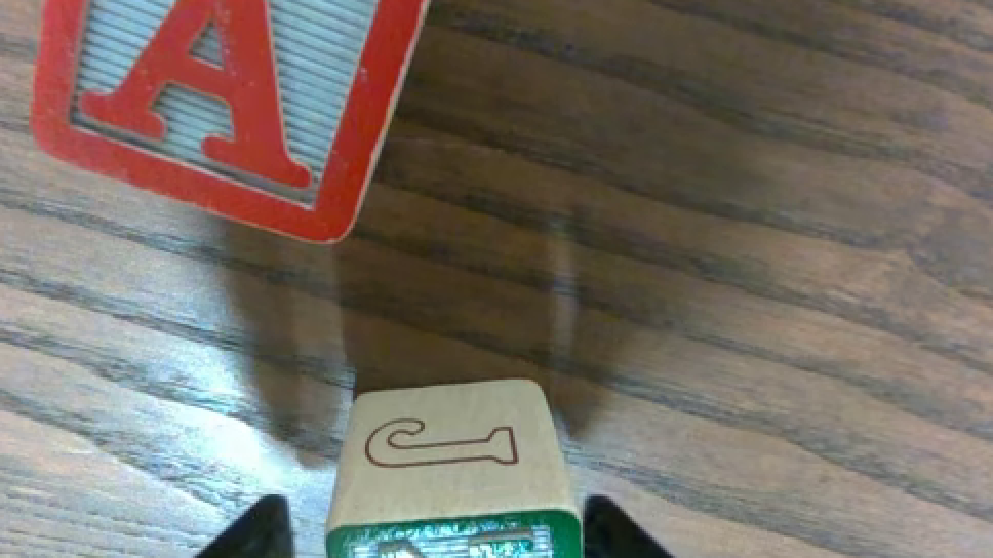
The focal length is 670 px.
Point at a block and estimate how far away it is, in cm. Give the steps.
Location: (452, 524)
Opposite edges: (329, 523), (579, 523)
Size in pixels = 579 - 329 = 250 px
Physical size ~ 2.8 cm
Depth = focal length * physical size / size in pixels = 670 * 2.8 / 250 = 7.5 cm
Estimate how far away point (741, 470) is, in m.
0.109
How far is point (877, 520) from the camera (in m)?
0.113
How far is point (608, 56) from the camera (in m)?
0.085
